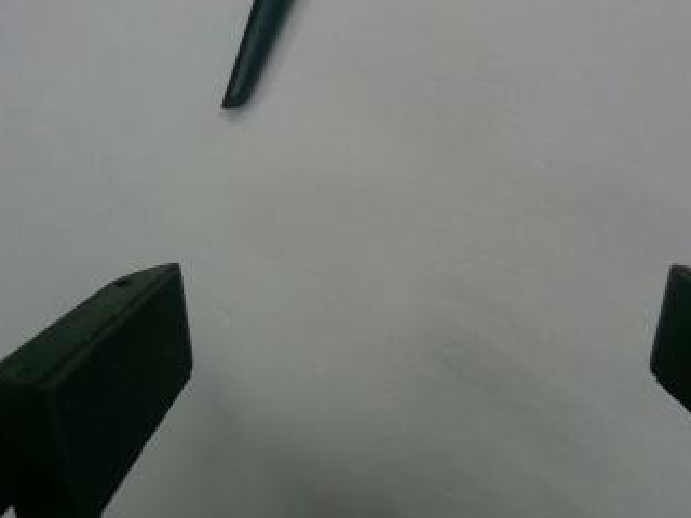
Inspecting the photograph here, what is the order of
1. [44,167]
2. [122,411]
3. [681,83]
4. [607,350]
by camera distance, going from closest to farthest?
[122,411], [607,350], [681,83], [44,167]

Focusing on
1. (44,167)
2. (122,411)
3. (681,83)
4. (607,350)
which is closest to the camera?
(122,411)

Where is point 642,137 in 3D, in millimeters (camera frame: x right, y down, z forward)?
(110, -45, 167)

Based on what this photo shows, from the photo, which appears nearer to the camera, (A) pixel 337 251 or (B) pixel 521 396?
(B) pixel 521 396

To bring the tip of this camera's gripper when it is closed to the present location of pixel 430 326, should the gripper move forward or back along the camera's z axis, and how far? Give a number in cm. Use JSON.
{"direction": "forward", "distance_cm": 4.9}

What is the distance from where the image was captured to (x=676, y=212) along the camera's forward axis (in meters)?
0.16

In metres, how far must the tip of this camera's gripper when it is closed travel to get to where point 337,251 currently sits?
0.06

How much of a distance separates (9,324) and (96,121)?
3.46 inches

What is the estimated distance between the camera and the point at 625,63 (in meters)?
0.18

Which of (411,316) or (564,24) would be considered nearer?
(411,316)

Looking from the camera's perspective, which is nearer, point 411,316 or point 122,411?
point 122,411

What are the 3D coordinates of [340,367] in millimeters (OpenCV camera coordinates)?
(-2, 37, 161)

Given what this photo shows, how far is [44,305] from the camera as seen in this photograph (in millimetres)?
184

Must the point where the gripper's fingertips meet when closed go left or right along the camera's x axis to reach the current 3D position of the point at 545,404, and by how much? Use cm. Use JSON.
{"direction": "right", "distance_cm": 4.9}

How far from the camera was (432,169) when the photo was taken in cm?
17.6

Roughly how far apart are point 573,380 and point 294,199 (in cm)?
11.7

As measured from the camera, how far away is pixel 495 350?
15.5 cm

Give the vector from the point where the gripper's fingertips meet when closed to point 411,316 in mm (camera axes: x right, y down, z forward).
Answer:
(7, 13, 50)

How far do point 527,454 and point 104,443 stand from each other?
0.409 feet

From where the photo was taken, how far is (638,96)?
172mm

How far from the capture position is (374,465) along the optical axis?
15.1 centimetres

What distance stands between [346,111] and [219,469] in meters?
0.14

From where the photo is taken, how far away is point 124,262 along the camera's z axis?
0.603 feet

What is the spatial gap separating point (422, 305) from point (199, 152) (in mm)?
108

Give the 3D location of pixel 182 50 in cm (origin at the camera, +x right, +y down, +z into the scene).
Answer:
(-7.1, -9.1, 20.9)

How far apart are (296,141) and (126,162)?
0.07 metres

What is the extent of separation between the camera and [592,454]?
14.2 cm
